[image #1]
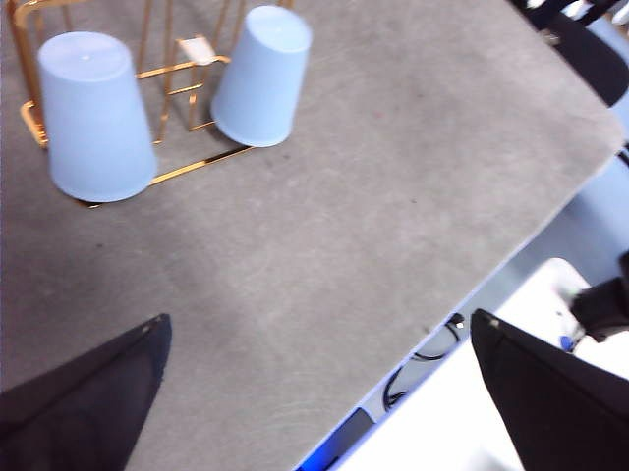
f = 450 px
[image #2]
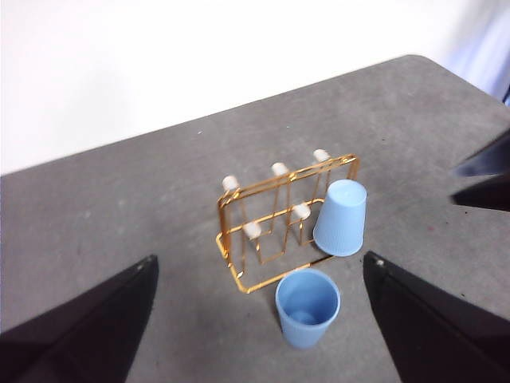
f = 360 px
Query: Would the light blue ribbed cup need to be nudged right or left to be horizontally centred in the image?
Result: Left
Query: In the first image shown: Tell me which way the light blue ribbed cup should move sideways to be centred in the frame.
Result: Right
